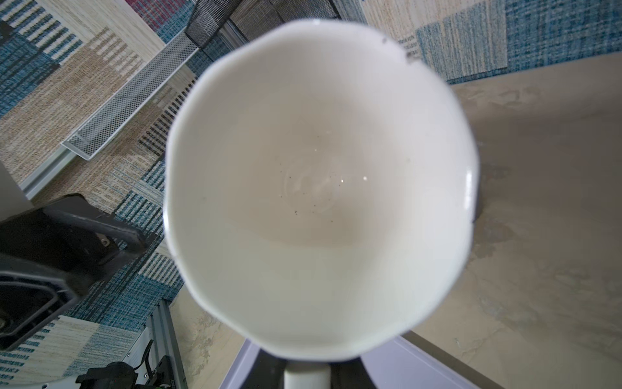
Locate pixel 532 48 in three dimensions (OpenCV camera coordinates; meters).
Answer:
(0.354, -0.211, 0.344)

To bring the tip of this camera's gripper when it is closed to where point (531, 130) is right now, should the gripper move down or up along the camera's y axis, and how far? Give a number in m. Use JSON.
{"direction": "up", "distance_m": 0.126}

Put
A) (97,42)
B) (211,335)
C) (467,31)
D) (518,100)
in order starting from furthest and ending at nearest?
(97,42), (211,335), (467,31), (518,100)

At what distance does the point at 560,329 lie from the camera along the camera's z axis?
7.43 inches

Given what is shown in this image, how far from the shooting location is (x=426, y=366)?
225 millimetres

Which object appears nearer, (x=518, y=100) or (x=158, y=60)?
(x=518, y=100)

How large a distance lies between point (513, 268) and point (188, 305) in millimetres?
656

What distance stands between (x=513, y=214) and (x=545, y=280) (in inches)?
2.78

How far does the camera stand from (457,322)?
0.232 metres

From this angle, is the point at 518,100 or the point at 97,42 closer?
the point at 518,100

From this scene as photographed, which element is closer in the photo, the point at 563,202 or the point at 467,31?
the point at 563,202

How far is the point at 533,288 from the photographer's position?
21.1 centimetres

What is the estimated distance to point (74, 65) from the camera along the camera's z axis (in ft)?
1.658

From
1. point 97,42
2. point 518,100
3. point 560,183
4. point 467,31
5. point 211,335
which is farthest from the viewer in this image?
point 97,42

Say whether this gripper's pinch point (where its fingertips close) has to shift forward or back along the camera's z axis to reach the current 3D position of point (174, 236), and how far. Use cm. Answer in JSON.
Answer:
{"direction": "back", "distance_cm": 3.6}

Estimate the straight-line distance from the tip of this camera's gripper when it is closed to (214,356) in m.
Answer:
0.442

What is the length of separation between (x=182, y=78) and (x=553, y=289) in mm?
837

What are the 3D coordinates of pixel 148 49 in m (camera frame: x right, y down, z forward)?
(-0.422, -0.353, 0.582)

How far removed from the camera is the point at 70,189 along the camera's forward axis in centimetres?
52.9

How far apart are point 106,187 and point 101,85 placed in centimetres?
23.9

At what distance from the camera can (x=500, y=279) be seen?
0.753 feet

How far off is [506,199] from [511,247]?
0.189 feet

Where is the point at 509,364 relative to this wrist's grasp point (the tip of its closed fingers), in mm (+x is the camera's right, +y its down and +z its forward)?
(182, 94, 101)

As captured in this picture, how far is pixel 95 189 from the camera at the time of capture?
0.557m

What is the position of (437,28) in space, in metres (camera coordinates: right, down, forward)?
(0.234, -0.276, 0.393)

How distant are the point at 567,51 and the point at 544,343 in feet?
1.280

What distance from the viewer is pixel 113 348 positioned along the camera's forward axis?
2.045 feet
